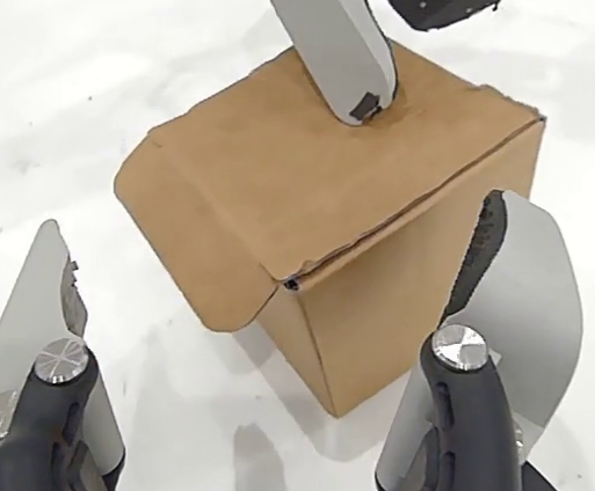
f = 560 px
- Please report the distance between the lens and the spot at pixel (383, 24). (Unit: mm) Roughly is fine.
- 319 mm
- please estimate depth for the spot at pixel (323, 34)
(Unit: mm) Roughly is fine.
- 152 mm
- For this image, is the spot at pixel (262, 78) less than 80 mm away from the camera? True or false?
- False
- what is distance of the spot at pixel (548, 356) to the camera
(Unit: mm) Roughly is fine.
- 88 mm
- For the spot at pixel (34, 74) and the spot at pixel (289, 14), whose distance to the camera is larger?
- The spot at pixel (34, 74)
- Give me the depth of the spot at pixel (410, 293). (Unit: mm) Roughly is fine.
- 153 mm
